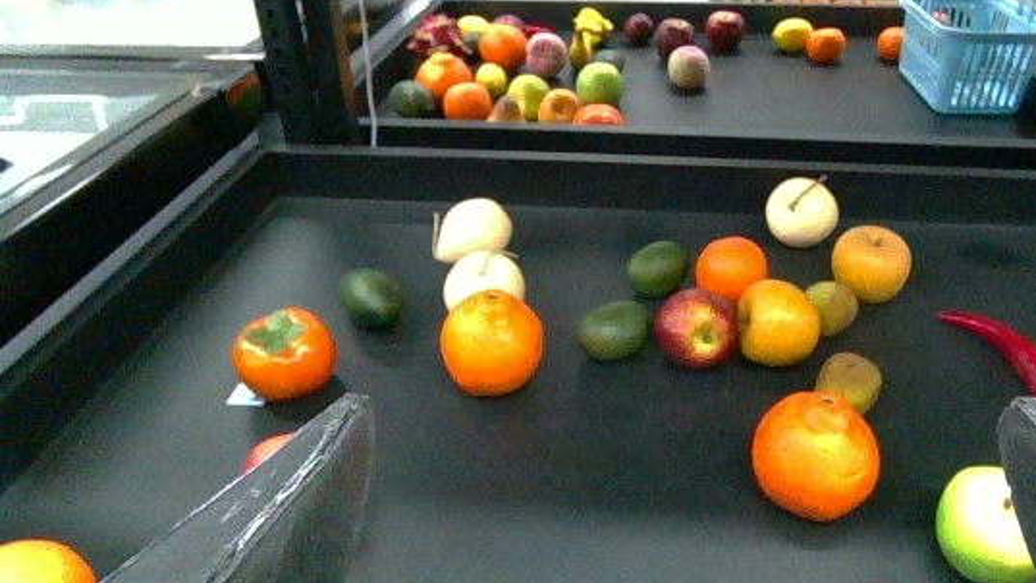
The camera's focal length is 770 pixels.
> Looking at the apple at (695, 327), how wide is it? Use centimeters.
8.1 centimetres
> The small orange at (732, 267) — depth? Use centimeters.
81.7 centimetres
